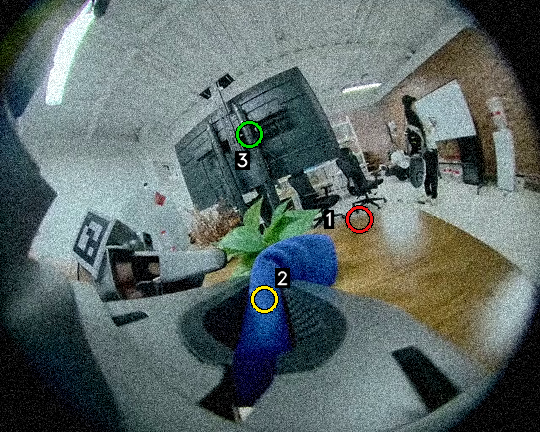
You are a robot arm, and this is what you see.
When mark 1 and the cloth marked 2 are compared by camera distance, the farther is mark 1.
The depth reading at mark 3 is 23.9 inches.
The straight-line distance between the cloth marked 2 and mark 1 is 18.8 inches.
